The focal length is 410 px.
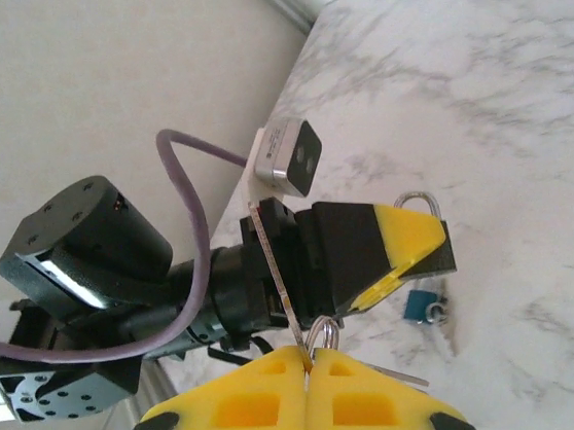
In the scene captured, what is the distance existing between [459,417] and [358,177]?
0.41 meters

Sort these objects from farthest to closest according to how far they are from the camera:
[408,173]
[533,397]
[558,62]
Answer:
[408,173] > [558,62] > [533,397]

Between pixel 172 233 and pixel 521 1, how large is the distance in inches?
24.57

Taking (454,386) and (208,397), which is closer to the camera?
(208,397)

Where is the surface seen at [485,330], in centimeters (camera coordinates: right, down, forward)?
(13.6, 7.9, 27.0)

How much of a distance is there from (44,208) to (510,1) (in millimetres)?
436

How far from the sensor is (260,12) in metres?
0.79

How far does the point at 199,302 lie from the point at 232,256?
3.3 cm

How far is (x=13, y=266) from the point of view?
20.4cm

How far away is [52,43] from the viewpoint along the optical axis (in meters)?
0.63

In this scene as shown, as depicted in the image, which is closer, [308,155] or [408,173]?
[308,155]

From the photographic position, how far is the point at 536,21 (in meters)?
0.35

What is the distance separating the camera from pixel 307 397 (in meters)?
0.07

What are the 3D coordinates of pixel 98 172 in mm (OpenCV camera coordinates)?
(-312, -71, 681)

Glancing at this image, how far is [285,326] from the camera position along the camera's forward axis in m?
0.21

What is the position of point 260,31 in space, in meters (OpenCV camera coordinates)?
(-0.051, -0.362, 0.797)

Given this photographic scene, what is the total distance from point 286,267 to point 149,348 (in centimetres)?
9.0

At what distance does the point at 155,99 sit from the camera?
2.342 feet

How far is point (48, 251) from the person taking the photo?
191mm

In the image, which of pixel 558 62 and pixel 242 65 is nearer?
pixel 558 62

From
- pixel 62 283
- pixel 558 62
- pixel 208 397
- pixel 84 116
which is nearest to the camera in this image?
pixel 208 397

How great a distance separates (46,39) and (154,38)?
162mm

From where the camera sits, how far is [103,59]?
0.66 m
